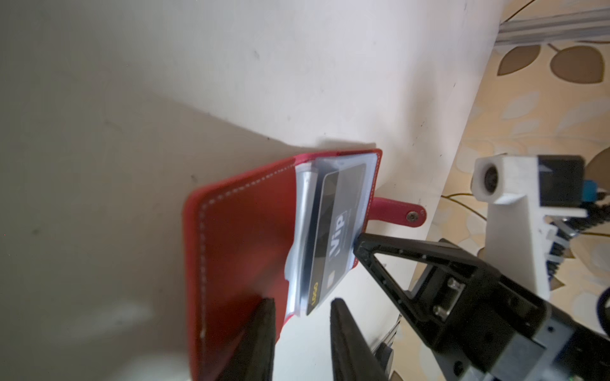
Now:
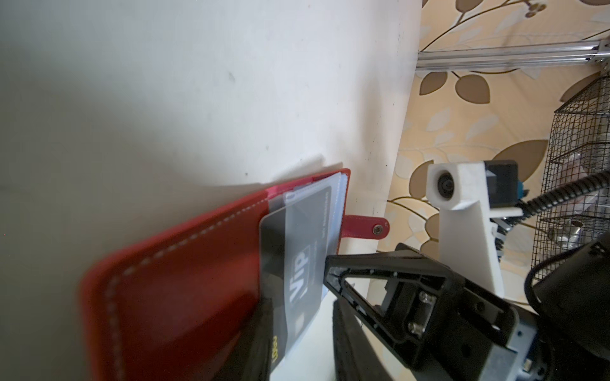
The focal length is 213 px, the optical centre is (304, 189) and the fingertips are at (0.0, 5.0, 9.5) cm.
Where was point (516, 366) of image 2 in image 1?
[544, 362]
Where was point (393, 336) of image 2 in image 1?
[416, 314]
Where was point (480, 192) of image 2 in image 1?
[529, 186]
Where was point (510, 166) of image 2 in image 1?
[575, 162]
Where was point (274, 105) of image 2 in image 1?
[294, 80]
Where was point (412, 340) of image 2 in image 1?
[435, 321]
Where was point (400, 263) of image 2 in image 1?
[431, 248]
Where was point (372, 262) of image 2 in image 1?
[403, 243]
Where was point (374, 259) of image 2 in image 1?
[404, 242]
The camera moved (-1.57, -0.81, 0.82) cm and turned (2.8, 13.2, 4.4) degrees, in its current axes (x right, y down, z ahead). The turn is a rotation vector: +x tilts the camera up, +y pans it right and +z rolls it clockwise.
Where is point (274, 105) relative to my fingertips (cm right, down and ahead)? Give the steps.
In image 1: (294, 80)
Lens distortion: small
Without the rotation = (294, 80) rotated by (-2.8, -13.2, -4.4) degrees = (236, 92)
Parallax in x = 236 − 274 = -38 px
Pixels from centre = 236 − 304 = -68 px
Depth = (focal length × move right − pixels from centre × move ahead) ÷ parallax = (213 × (-1.57) − (-68) × 0.82) ÷ (-38) = (-334.41 − (-55.76)) ÷ (-38) = -278.65 ÷ (-38) = 7.3 cm
Right of the camera ≈ -1.0 cm
Down from the camera ≈ -2.7 cm
Offset = (right, down, depth) − fingertips = (-1.0, -2.7, 7.3) − (0.0, 5.0, 9.5) = (-1.0, -7.7, -2.2) cm
Between the fingers? no
